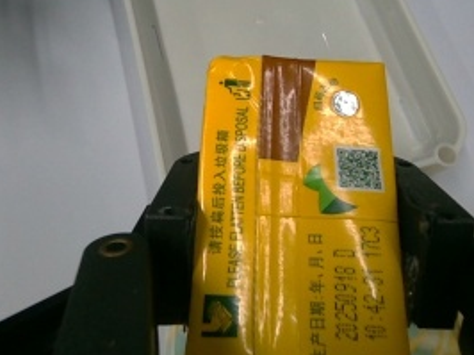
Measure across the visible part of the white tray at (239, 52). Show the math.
Actual span: about 23.4 cm
Edges: (125, 52), (428, 52)
Apparent span = 428 - 125 = 303 px
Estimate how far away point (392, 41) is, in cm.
31.8
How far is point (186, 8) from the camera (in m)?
0.334
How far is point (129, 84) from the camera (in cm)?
30.6
